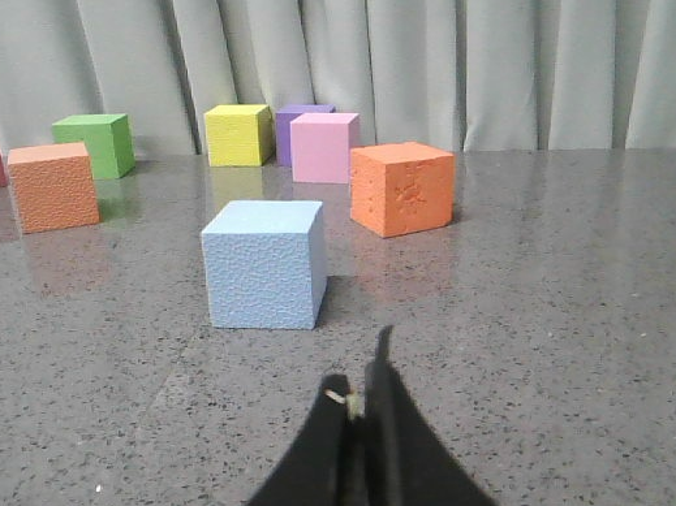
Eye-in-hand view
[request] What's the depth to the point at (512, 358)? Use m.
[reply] 0.328 meters.
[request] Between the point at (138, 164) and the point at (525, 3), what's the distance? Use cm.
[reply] 46.8 centimeters.
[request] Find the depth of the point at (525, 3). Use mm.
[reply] 689 millimeters.
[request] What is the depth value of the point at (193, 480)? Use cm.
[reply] 25.4 centimeters.
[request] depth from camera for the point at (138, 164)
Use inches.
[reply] 29.5 inches.
